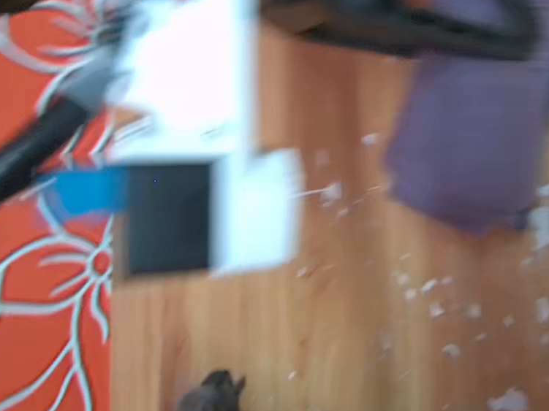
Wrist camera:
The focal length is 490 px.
quick q: the spot at column 355, row 113 under 20 cm from the cam? Return JSON. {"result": false}
Could you estimate how far the spot at column 525, row 309 is from the camera in centimeters? Return JSON. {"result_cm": 20.1}
At what distance from the camera does the spot at column 381, row 220 appear in centimeters? Return JSON. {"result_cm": 26.6}
Please compute the straight-line distance between the spot at column 504, row 9 and the spot at column 252, row 254. Use centimeters. Return JSON. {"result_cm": 11.1}
Need depth of the spot at column 504, row 9 from the camera. Use centimeters. Return JSON. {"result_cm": 14.9}
